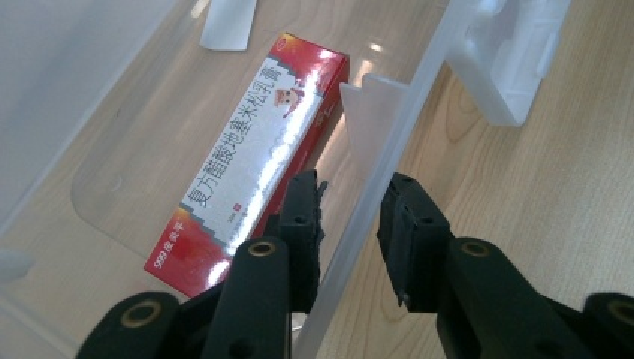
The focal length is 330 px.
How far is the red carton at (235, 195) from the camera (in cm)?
16.1
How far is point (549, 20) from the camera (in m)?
0.131
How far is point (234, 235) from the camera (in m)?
0.150
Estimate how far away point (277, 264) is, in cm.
6.9
